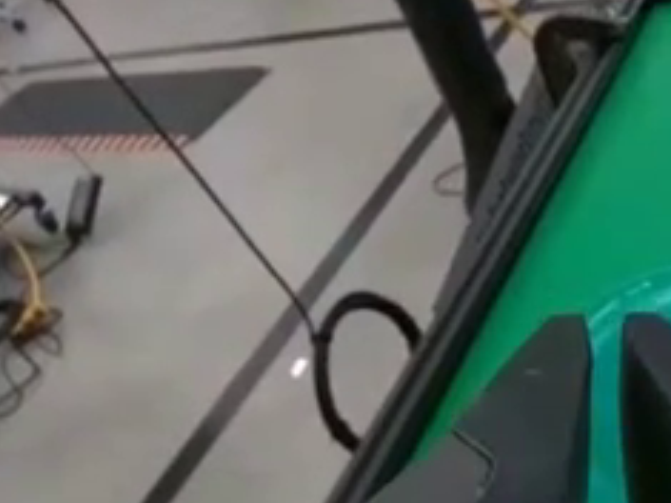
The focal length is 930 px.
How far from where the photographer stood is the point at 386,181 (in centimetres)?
240.3

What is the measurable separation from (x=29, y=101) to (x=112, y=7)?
82.0 centimetres

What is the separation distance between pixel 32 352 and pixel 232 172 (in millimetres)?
724

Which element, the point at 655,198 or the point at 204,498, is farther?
the point at 204,498

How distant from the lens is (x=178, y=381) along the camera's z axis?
213.7 centimetres

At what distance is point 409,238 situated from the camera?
215.4 cm

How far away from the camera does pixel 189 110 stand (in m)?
3.329

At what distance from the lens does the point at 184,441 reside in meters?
1.964

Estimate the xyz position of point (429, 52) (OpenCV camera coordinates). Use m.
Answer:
(0.185, -0.386, 1.786)

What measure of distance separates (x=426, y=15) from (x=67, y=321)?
4.390 feet

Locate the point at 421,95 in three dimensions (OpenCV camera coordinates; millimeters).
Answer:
(255, -456, 2704)

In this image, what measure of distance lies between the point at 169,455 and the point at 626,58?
1477 mm

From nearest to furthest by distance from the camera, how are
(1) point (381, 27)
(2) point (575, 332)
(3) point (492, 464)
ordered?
(3) point (492, 464), (2) point (575, 332), (1) point (381, 27)

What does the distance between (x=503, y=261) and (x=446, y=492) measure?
498 mm

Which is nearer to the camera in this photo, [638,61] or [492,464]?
[492,464]

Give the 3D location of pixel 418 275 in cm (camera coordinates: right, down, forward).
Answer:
(18.5, 5.2, 202.6)

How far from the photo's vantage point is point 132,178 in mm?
3095

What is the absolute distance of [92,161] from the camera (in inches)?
130.92

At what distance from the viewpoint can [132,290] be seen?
255.2 centimetres

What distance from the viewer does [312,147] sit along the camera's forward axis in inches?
107.93

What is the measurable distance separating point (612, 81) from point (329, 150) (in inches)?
80.04

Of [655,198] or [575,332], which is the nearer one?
[575,332]

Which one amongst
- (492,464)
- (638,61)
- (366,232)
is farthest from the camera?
(366,232)
